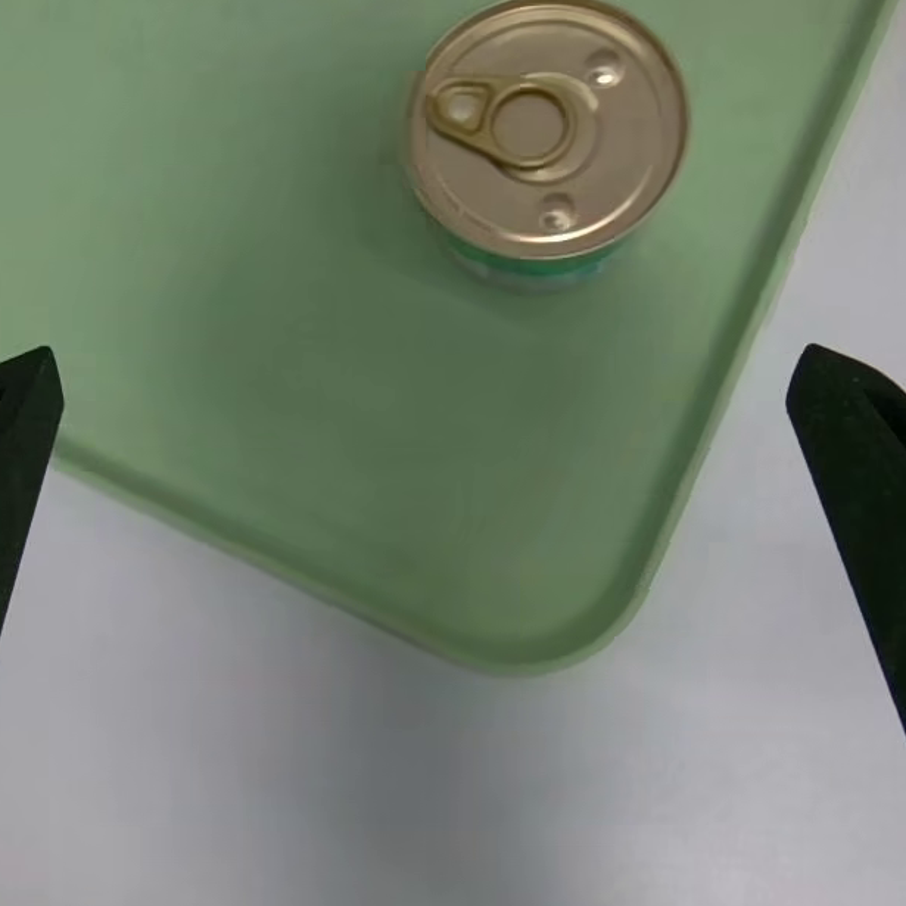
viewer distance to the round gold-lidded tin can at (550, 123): 22.7 cm
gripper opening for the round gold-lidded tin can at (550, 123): 6.6 cm
